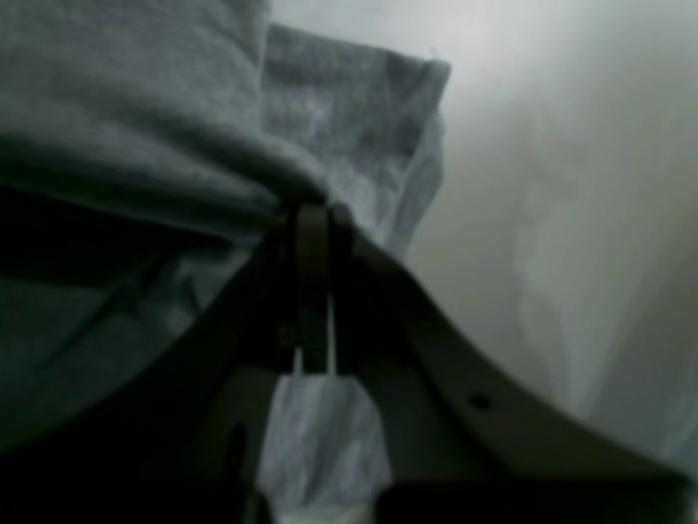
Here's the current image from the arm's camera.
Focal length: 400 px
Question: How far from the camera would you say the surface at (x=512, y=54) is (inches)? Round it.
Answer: 10

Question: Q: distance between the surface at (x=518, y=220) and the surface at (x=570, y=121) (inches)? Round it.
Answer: 3

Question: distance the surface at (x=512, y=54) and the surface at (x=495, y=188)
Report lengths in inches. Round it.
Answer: 3

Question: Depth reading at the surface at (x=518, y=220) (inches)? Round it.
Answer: 10

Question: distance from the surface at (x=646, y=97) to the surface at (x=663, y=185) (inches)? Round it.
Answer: 3

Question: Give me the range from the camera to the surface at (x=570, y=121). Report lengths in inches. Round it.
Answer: 11

